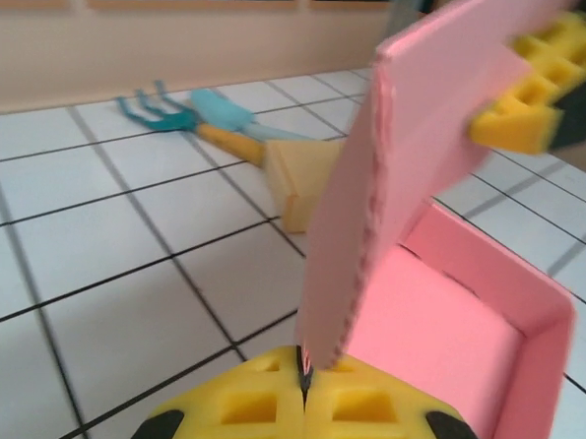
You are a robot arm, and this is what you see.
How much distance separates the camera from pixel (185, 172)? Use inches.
17 inches
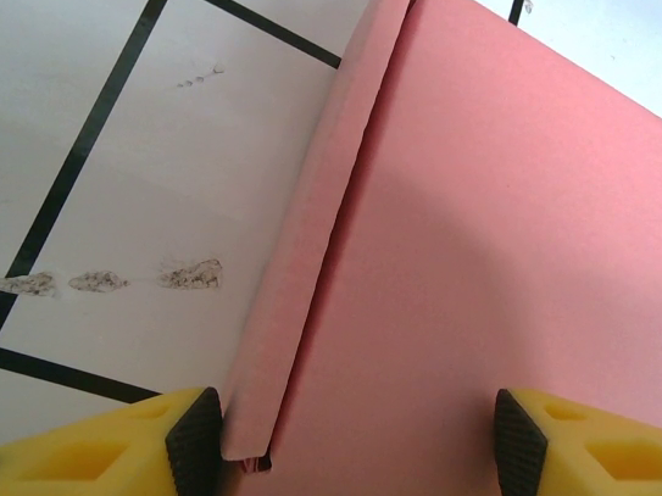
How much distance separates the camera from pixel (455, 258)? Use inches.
4 inches
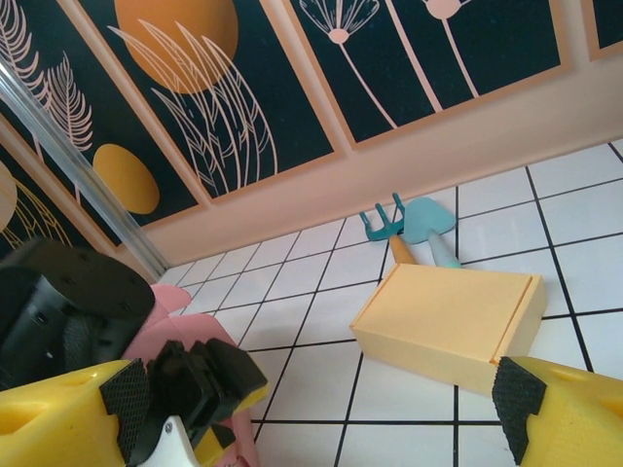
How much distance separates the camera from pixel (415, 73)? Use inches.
22 inches
